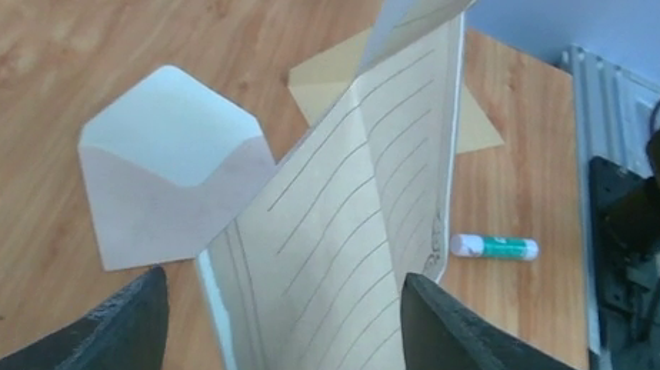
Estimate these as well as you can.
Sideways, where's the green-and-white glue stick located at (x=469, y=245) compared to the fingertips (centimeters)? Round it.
right by 16
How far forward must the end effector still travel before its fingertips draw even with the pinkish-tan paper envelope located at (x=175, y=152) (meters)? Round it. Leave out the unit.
0.28
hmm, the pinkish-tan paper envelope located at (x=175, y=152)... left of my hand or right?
left
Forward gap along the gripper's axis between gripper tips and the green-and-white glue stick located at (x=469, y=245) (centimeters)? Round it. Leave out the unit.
24
